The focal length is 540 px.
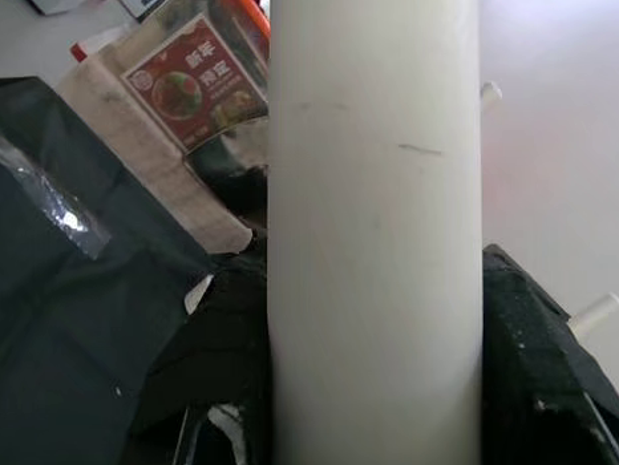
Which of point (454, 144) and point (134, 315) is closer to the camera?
point (454, 144)

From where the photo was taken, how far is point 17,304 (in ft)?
1.19

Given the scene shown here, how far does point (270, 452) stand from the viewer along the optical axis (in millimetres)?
68

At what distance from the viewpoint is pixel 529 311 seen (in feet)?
0.23

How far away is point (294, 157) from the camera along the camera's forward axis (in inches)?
2.57

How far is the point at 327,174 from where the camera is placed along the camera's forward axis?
6.3 cm

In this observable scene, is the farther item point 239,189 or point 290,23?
point 239,189

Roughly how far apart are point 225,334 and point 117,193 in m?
0.58

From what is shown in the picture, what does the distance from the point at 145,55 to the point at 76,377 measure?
0.67 metres

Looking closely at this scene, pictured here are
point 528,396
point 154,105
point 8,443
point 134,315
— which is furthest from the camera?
point 154,105

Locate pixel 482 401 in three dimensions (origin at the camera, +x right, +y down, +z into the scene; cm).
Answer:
(2.2, 2.1, 6.9)

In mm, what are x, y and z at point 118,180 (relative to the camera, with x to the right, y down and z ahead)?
(-223, -62, 636)

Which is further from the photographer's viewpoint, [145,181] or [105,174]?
[145,181]

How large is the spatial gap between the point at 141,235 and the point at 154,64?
17.13 inches

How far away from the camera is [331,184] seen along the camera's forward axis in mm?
63

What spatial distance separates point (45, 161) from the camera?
20.02 inches

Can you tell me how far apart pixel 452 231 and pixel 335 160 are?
0.02 meters

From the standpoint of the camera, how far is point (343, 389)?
0.204 feet

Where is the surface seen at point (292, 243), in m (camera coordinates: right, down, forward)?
(-0.002, 0.001, 0.065)

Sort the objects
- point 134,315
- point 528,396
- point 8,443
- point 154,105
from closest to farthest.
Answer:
point 528,396 → point 8,443 → point 134,315 → point 154,105

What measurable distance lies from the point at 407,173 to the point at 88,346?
1.280 ft

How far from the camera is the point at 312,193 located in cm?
6.4

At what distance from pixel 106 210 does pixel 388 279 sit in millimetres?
542
